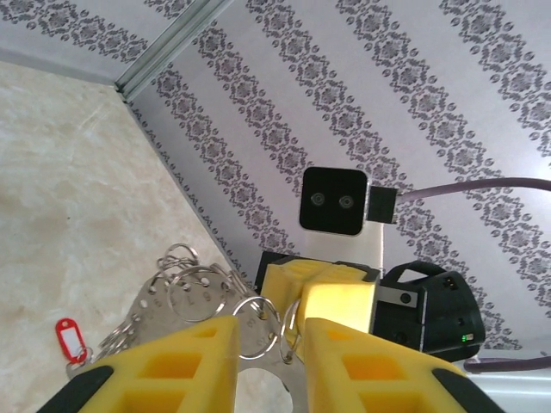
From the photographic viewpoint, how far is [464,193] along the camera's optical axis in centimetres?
62.2

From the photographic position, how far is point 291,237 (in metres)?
0.73

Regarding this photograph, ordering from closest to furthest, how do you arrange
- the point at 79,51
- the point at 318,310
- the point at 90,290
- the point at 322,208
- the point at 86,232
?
the point at 318,310
the point at 322,208
the point at 90,290
the point at 86,232
the point at 79,51

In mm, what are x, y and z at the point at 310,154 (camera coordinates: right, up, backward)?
(83, 112, -693)

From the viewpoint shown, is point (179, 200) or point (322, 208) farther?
point (179, 200)

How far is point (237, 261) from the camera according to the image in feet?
2.55

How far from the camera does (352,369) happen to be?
2.87 inches

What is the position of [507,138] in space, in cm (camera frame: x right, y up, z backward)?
(41.8, 12.5, -58.8)

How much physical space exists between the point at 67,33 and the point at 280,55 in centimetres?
38.0

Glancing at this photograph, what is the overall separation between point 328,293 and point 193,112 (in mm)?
696

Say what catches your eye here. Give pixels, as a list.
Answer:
- keyring (194, 297)

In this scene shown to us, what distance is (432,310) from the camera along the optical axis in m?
0.24

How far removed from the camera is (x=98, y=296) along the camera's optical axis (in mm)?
402

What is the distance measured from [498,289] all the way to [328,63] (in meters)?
0.54

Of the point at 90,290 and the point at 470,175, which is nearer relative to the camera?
the point at 90,290

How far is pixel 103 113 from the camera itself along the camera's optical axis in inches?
24.30

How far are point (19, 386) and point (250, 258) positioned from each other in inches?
20.02

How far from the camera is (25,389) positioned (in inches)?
11.53
